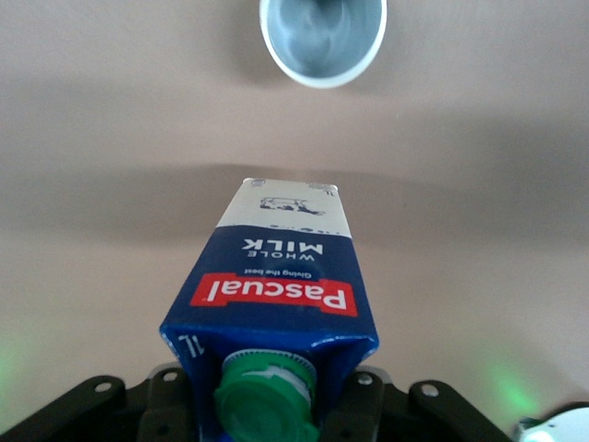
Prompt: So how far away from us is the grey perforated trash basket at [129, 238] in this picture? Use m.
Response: I can't find the grey perforated trash basket in this picture.

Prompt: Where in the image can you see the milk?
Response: [280, 276]

